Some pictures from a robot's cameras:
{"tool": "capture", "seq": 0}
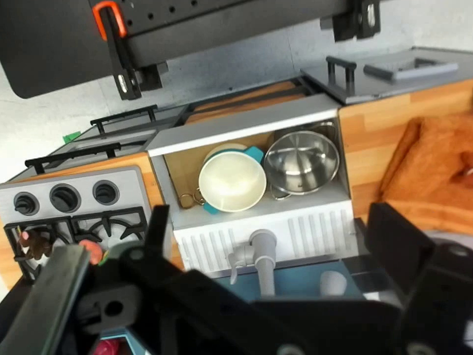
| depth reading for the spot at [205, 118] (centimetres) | 84.5 |
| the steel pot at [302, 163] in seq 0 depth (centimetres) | 66.9 |
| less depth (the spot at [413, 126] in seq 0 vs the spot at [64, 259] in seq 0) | spot at [64, 259] in seq 0 |
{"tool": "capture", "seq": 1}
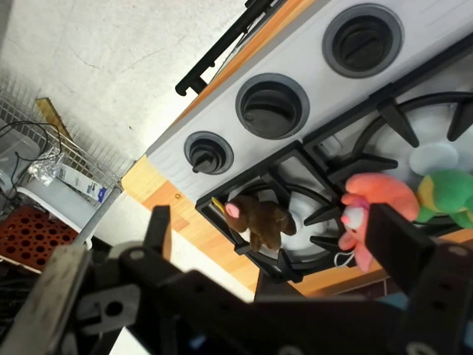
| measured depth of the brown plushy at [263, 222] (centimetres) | 31.2 |
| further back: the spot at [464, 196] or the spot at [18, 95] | spot at [18, 95] |
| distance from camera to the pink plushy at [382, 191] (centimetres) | 26.9 |
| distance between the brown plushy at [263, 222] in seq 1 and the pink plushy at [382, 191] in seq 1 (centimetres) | 9.7 |
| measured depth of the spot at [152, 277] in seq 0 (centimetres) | 9.7 |
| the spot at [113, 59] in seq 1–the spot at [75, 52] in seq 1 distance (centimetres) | 12.3 |
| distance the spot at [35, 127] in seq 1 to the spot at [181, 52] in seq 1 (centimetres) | 54.6 |
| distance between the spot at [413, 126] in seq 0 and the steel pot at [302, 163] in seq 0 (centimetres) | 18.5 |
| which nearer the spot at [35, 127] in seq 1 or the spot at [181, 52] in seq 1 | spot at [181, 52] in seq 1 |
